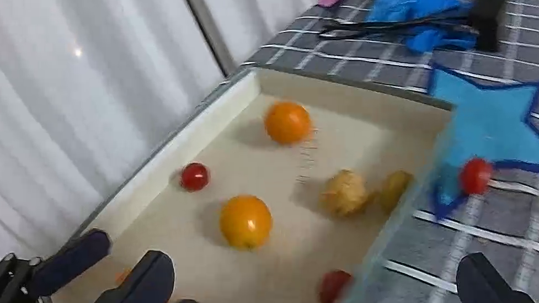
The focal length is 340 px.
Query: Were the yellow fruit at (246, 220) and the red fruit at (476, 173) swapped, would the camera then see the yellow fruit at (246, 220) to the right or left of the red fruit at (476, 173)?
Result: right
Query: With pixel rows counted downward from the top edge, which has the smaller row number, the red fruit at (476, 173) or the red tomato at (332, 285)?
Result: the red fruit
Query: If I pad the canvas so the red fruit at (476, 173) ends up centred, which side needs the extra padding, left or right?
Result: right
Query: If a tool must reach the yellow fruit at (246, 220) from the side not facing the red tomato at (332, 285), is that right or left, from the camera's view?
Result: left
